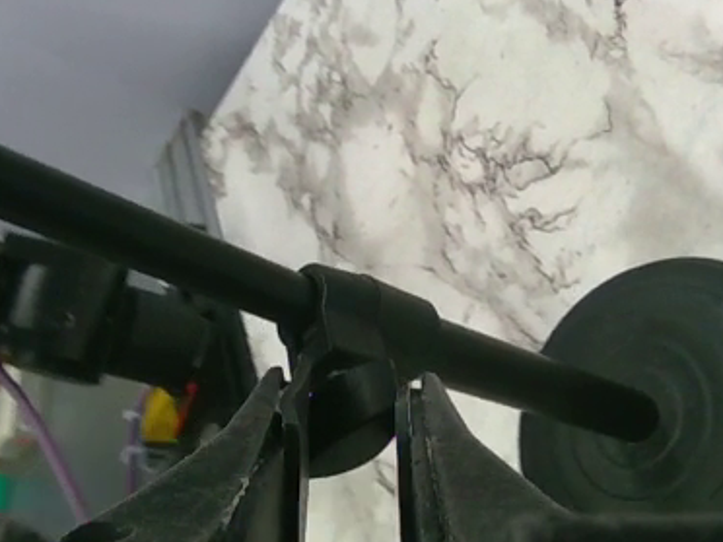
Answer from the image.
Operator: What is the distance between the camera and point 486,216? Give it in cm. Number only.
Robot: 35.1
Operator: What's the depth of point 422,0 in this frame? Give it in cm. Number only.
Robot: 45.9
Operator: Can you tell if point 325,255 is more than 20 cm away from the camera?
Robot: Yes
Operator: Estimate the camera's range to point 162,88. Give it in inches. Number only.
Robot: 28.5
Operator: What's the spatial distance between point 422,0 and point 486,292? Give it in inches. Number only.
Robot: 8.4
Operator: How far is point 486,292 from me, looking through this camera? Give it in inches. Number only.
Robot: 13.2
